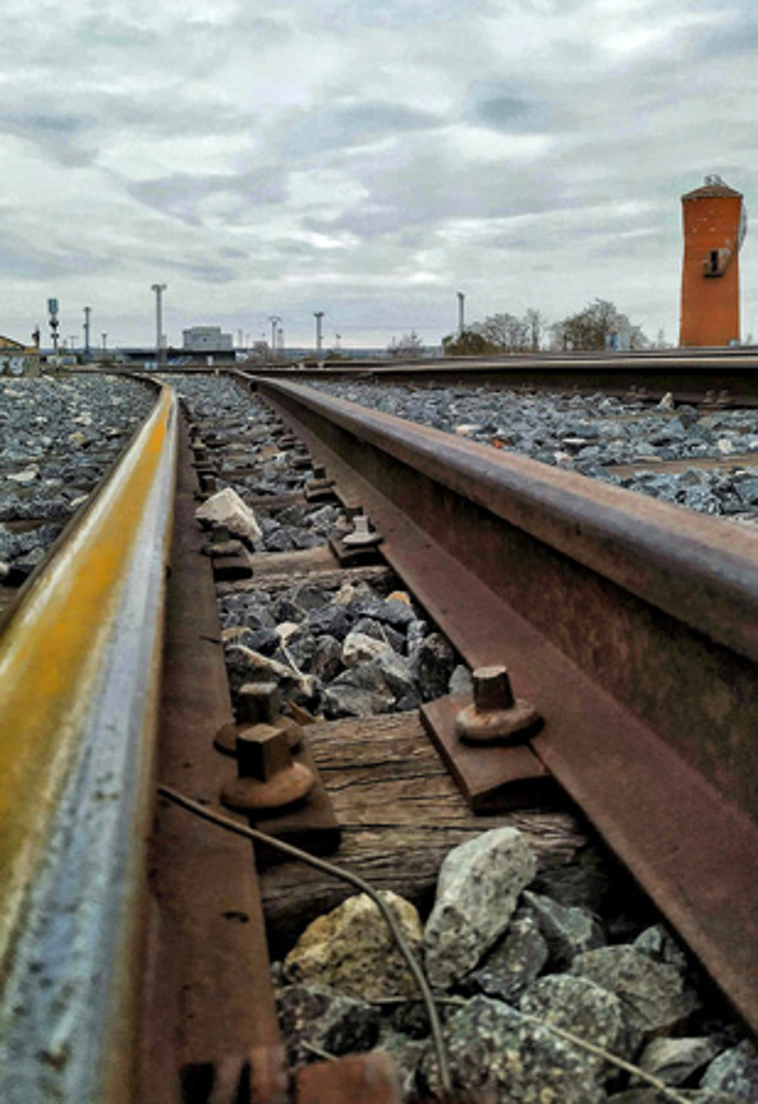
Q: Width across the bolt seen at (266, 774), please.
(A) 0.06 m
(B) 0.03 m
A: A
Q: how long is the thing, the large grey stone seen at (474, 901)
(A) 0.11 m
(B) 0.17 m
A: A
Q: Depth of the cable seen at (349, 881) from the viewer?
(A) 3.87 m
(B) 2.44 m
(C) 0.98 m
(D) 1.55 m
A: C
